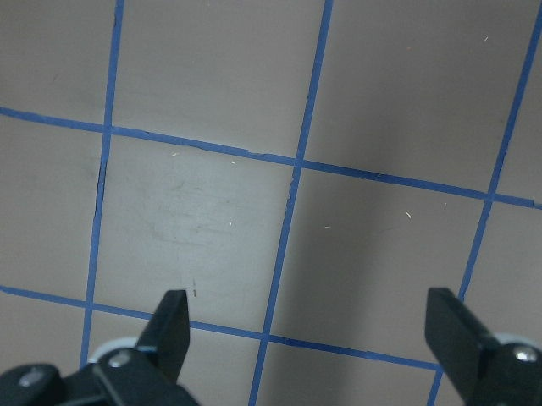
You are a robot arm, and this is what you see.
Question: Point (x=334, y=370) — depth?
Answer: 0.520 metres

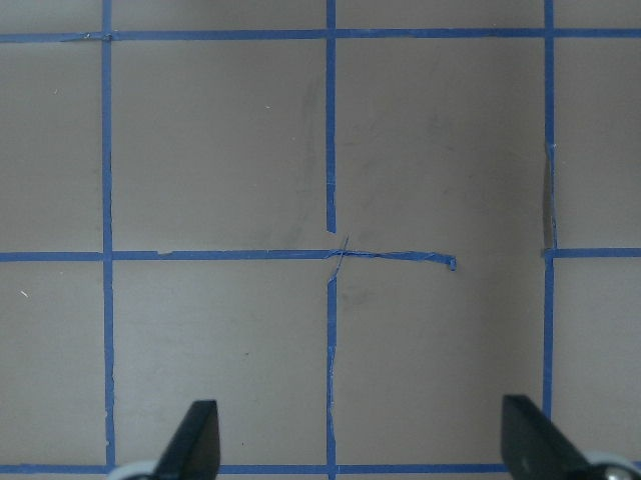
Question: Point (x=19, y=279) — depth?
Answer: 0.515 metres

